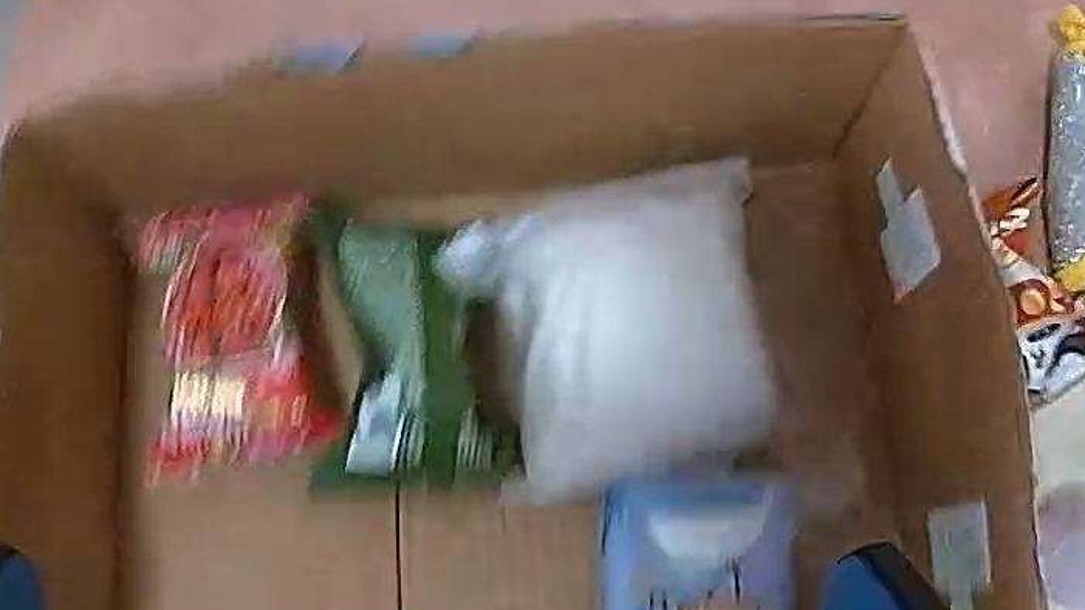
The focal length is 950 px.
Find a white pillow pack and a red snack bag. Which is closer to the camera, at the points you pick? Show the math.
White pillow pack: at (629, 325), depth ≈ 33.3 cm
Red snack bag: at (220, 339), depth ≈ 37.3 cm
Depths: 33.3 < 37.3
Answer: white pillow pack
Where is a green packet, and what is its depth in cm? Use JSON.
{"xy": [403, 355], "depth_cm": 35.2}
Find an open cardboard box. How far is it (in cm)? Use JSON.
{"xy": [966, 333], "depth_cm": 29.2}
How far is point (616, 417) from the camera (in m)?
0.331
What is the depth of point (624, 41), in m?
0.327
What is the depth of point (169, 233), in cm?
39.9
